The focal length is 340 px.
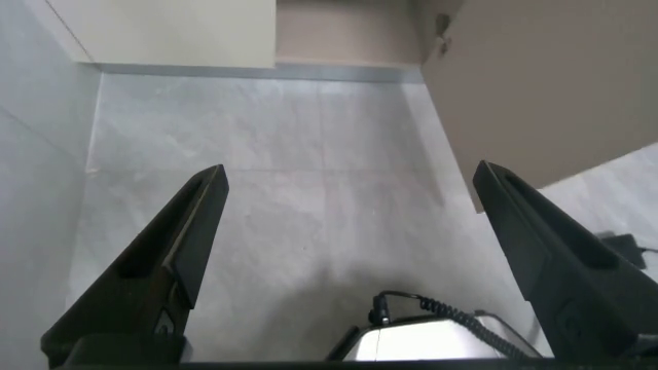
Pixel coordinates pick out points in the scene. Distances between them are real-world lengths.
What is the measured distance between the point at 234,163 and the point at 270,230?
19.0cm

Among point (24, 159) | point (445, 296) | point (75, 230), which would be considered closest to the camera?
point (24, 159)

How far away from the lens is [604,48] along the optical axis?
451 millimetres

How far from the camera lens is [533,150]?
566 millimetres

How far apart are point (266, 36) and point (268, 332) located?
0.626m

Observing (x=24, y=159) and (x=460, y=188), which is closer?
(x=24, y=159)

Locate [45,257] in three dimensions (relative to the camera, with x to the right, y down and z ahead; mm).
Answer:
(-518, 127, 606)

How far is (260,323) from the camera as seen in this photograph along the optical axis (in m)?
0.710

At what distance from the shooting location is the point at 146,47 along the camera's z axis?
70.0 cm

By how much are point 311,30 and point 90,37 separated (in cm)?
46.2

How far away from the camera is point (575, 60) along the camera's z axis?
48.9cm

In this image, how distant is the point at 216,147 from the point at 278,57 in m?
0.265

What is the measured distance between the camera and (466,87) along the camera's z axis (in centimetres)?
71.3

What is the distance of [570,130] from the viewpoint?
50.3 centimetres

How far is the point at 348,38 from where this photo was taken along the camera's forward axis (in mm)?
822

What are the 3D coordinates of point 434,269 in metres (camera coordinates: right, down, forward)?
(0.262, 0.202, 0.829)

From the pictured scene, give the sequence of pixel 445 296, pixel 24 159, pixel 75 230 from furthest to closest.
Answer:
1. pixel 445 296
2. pixel 75 230
3. pixel 24 159

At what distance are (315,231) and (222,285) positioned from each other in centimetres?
23.8

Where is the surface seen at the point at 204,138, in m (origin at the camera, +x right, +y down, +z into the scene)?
(-0.309, -0.125, 0.831)

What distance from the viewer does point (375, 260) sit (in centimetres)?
80.7

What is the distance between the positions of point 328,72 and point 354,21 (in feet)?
0.476

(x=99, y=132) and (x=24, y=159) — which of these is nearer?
(x=24, y=159)
